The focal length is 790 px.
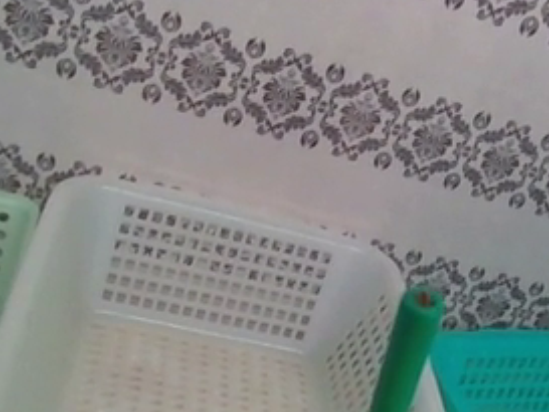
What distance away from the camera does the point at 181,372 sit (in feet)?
1.941

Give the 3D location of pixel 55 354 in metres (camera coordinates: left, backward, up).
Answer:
(0.143, -0.535, -0.098)

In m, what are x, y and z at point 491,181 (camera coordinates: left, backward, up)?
(-0.173, -0.618, 0.019)

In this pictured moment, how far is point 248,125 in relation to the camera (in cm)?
58.9

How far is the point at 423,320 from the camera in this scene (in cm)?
6.3

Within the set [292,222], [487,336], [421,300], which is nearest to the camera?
[421,300]

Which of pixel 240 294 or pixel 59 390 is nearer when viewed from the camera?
pixel 59 390

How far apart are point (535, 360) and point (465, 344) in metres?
0.074

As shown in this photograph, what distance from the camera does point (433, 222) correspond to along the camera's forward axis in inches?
25.05

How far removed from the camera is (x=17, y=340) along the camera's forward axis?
17.23 inches

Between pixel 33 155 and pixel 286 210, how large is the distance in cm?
19.2

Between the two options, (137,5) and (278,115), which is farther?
(278,115)

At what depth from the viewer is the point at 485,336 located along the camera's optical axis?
0.572m

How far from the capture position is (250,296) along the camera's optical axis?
2.065 ft

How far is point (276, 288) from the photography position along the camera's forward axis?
24.78 inches

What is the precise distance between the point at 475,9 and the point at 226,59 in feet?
0.585

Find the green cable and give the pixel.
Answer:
(391,402)

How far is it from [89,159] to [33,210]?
0.179 ft
